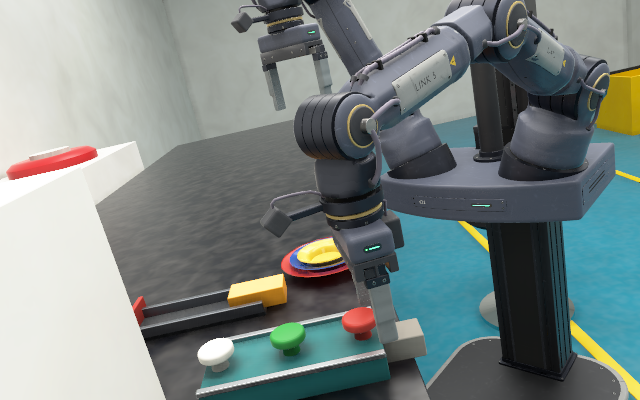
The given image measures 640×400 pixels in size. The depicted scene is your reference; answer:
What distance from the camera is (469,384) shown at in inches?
54.92

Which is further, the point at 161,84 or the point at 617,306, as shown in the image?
the point at 161,84

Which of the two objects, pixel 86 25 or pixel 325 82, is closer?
pixel 325 82

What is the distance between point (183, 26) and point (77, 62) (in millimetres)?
3056

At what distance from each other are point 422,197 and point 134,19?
4539 mm

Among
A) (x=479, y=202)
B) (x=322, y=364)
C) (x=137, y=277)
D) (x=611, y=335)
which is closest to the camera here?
(x=322, y=364)

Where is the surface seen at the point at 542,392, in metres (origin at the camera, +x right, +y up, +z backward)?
(0.597, -0.517, -1.307)

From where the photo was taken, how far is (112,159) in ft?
7.446

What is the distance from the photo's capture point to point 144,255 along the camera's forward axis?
1184 millimetres

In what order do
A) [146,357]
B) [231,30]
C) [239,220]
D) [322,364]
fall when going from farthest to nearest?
1. [231,30]
2. [239,220]
3. [322,364]
4. [146,357]

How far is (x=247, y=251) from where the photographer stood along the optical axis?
1.058 m

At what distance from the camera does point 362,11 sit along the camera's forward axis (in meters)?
6.142

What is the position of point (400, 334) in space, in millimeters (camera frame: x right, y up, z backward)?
(97, -163, -590)

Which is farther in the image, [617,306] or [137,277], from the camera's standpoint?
[617,306]

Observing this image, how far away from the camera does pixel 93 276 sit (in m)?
0.423

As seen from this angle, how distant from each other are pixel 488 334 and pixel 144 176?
169.3cm

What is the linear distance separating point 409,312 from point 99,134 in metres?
2.449

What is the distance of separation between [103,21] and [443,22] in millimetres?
4021

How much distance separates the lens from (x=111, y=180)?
2208mm

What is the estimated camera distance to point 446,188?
1.026 meters

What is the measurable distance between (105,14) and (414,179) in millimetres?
3798

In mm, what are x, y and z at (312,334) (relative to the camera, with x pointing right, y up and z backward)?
(-10, -173, -626)

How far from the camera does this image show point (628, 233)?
2564 mm
